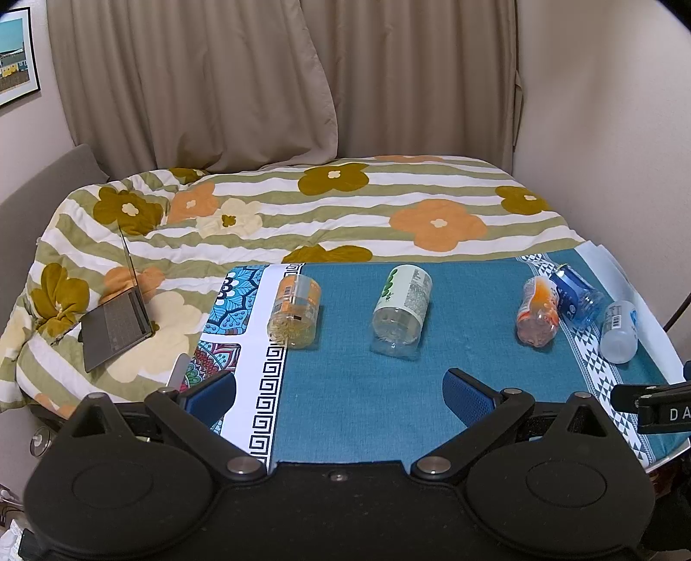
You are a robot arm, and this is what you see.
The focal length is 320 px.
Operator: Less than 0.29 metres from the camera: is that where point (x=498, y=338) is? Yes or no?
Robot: no
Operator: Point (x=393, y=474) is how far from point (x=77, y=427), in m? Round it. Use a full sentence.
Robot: The segment joining point (x=77, y=427) and point (x=393, y=474) has a length of 0.09 metres.
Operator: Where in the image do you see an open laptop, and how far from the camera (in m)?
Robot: (x=115, y=318), 0.73 metres
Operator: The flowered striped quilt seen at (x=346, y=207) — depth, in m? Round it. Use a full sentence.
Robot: The distance between the lens and the flowered striped quilt seen at (x=346, y=207) is 1.02 metres.
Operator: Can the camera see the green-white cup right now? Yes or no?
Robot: yes
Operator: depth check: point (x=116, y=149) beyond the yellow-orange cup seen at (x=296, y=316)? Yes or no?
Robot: yes
